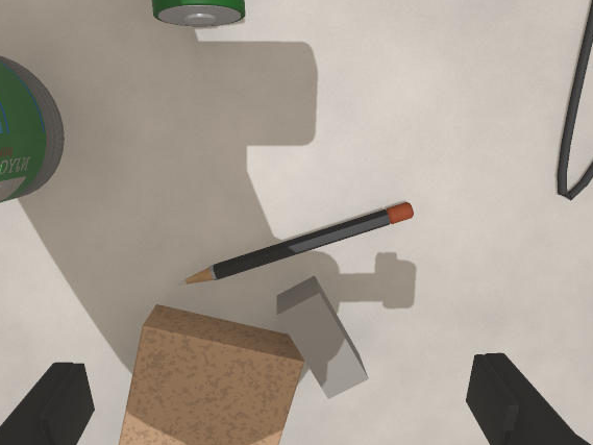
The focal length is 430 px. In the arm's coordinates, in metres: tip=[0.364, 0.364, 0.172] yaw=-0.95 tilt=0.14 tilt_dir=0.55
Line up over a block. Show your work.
Block: pixel (320, 338)
Going straight down, the gripper lands at: (277, 271)
Gap right in the picture ≈ 0.018 m
Gap up in the picture ≈ -0.023 m
Picture right, in the arm's axes = (cos(yaw), sin(yaw)) = (cos(-0.95), sin(-0.95)) = (0.582, -0.813)
Picture up, in the arm's axes = (-sin(yaw), cos(yaw)) = (0.813, 0.582)
Move = gap right * picture right + gap up * picture up = 0.018 * (0.582, -0.813) + (-0.023) * (0.813, 0.582) = (-0.008, -0.028) m
New position = tip + move = (0.364, 0.364) + (-0.008, -0.028) = (0.356, 0.336) m
Length of the move = sqrt((-0.008)^2 + (-0.028)^2) = 0.029 m
Lined up before the move (within 0.02 m)? 0.029 >= 0.02, so no
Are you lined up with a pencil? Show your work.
Pencil: pixel (303, 243)
Going straight down, the gripper lands at: (277, 271)
Gap right in the picture ≈ 0.011 m
Gap up in the picture ≈ 0.015 m
Picture right, in the arm's axes = (cos(yaw), sin(yaw)) = (cos(-0.95), sin(-0.95)) = (0.582, -0.813)
Picture up, in the arm's axes = (-sin(yaw), cos(yaw)) = (0.813, 0.582)
Move = gap right * picture right + gap up * picture up = 0.011 * (0.582, -0.813) + 0.015 * (0.813, 0.582) = (0.019, 0.000) m
New position = tip + move = (0.364, 0.364) + (0.019, 0.000) = (0.383, 0.364) m
Length of the move = sqrt(0.019^2 + 0.000^2) = 0.019 m
Lined up (within 0.02 m)? 0.019 < 0.02, so yes
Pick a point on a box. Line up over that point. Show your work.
Box: pixel (201, 418)
Going straight down, the gripper lands at: (277, 271)
Gap right in the picture ≈ -0.035 m
Gap up in the picture ≈ -0.060 m
Picture right, in the arm's axes = (cos(yaw), sin(yaw)) = (cos(-0.95), sin(-0.95)) = (0.582, -0.813)
Picture up, in the arm's axes = (-sin(yaw), cos(yaw)) = (0.813, 0.582)
Move = gap right * picture right + gap up * picture up = -0.035 * (0.582, -0.813) + (-0.060) * (0.813, 0.582) = (-0.069, -0.006) m
New position = tip + move = (0.364, 0.364) + (-0.069, -0.006) = (0.295, 0.358) m
Length of the move = sqrt((-0.069)^2 + (-0.006)^2) = 0.069 m
Lined up before the move (within 0.02 m)? 0.069 >= 0.02, so no
